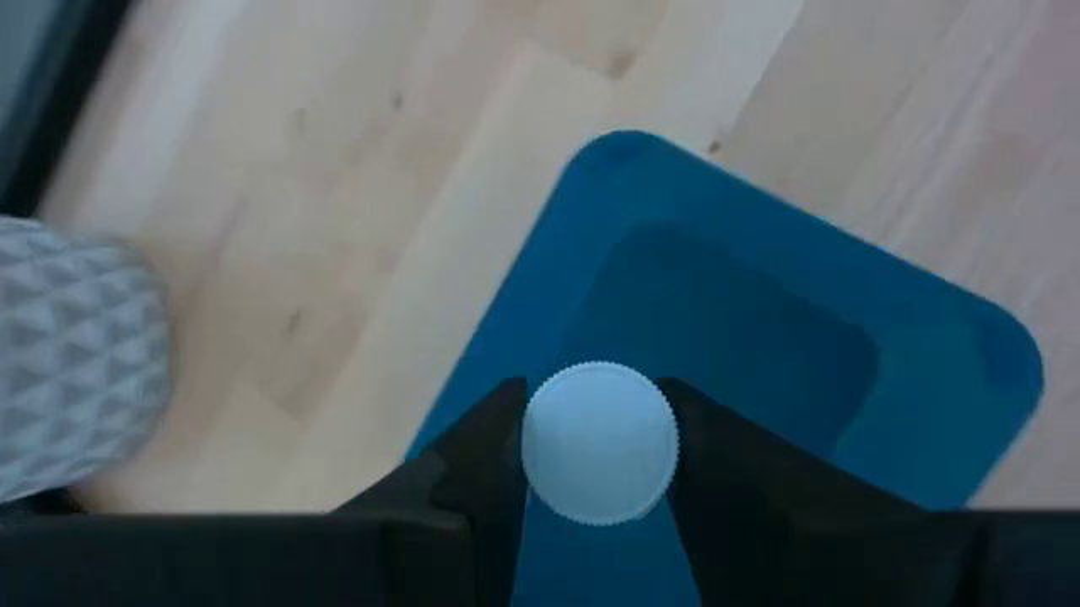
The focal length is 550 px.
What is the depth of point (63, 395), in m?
0.220
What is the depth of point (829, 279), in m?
0.194
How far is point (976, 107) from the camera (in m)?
0.185
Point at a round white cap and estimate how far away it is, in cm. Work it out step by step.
Pixel: (598, 442)
Endpoints: (600, 361), (600, 525)
Size in the image = 525 - 361 = 164 px
Physical size ~ 2.6 cm
Depth = focal length * physical size / size in the image = 550 * 2.6 / 164 = 8.7 cm
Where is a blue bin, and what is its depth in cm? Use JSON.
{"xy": [792, 338], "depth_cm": 19.7}
